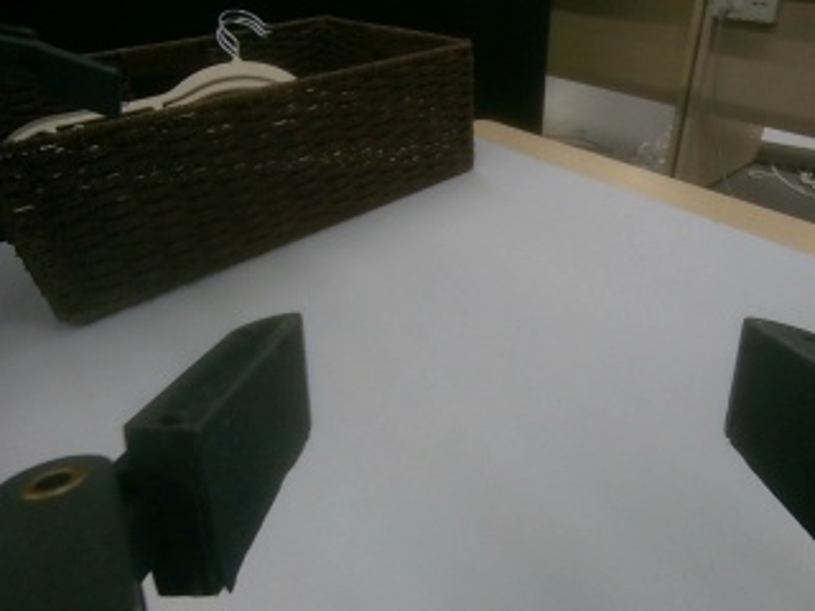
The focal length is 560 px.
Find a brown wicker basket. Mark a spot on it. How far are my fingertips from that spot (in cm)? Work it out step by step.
Where the fingertips would meet: pixel (511, 338), depth ≈ 11.2 cm
Brown wicker basket: pixel (143, 197), depth ≈ 36.3 cm
Forward = object depth - fingertip depth = 36.3 - 11.2 = 25.1 cm
Right of the fingertips ≈ -22.2 cm
Down from the fingertips ≈ -7.8 cm
Straight-line distance = √(forward² + right² + down²) = √(25.1² + (-22.2)² + (-7.8)²) = 34.4 cm
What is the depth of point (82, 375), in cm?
33.2
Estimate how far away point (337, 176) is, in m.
0.454
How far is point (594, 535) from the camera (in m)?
0.236
